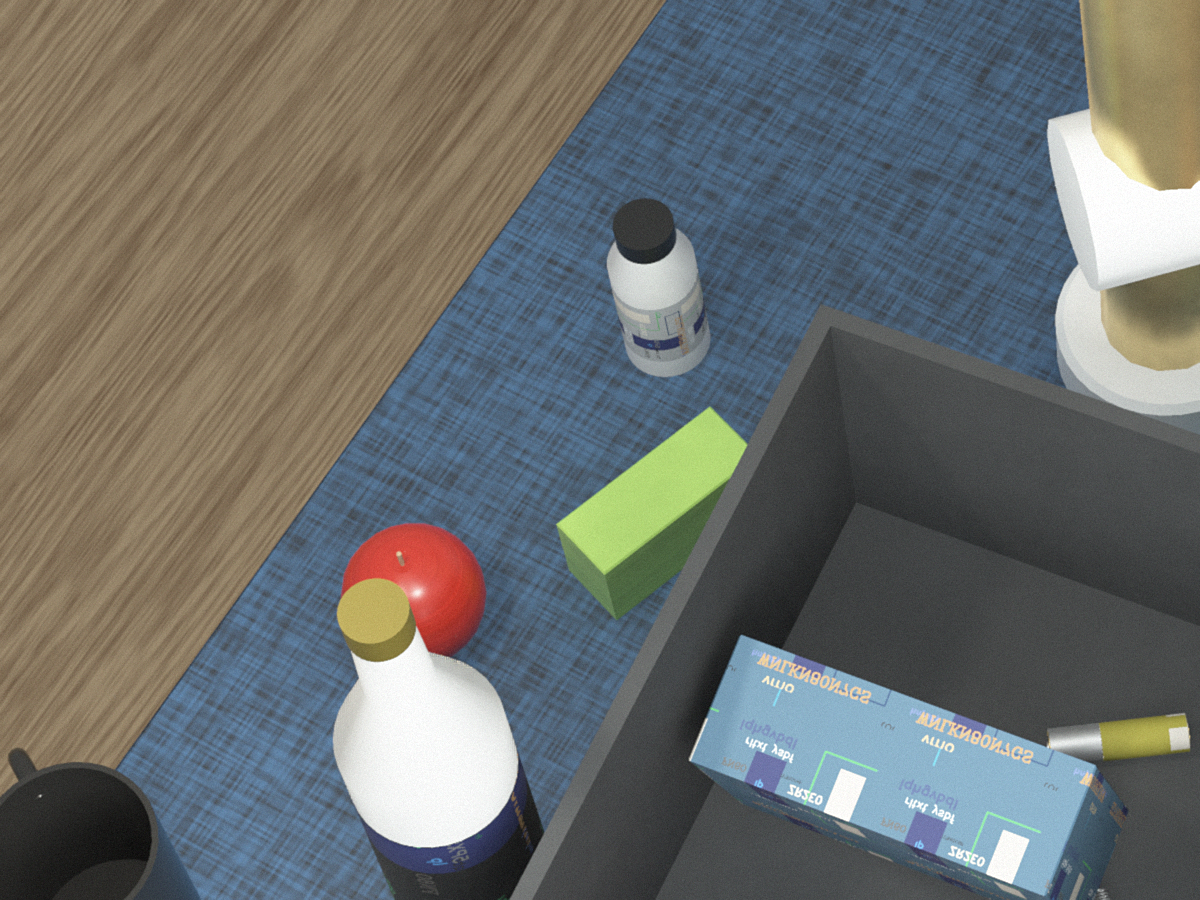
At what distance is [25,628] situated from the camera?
3029 mm

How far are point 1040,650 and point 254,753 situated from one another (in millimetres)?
384

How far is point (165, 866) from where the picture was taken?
1.827 metres

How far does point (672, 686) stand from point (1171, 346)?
1.055ft

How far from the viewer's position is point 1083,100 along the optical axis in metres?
2.079

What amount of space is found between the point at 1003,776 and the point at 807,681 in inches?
3.92

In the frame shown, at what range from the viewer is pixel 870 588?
195.0cm

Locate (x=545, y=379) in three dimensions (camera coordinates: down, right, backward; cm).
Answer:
(-3.6, -2.8, -203.6)

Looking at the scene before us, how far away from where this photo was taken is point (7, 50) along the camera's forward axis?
3.304 m

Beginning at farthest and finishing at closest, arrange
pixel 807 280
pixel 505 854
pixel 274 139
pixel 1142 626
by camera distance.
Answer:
1. pixel 274 139
2. pixel 807 280
3. pixel 1142 626
4. pixel 505 854

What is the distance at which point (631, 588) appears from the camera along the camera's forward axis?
1.948m

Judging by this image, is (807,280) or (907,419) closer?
(907,419)

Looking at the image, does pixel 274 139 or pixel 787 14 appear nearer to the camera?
pixel 787 14

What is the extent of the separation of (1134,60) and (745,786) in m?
0.368

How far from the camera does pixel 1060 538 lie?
1.906 m

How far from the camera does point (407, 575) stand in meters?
1.915

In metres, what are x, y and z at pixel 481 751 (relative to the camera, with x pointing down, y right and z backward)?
(0.129, -0.051, -1.715)
